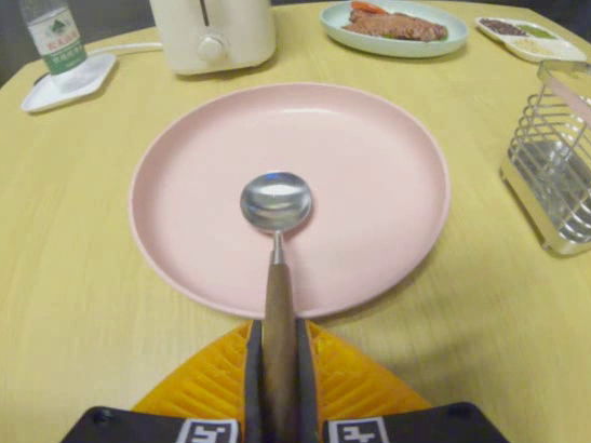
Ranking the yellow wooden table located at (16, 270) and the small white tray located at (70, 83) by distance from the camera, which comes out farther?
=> The small white tray is more distant.
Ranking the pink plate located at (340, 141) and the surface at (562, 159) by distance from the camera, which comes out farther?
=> The pink plate located at (340, 141) is more distant.
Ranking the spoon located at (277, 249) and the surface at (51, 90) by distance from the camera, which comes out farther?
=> The surface at (51, 90) is more distant.
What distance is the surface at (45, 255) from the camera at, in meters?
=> I'd estimate 0.215 m.
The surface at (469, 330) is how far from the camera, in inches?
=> 6.6 in, roughly.
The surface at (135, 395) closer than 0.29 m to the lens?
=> yes
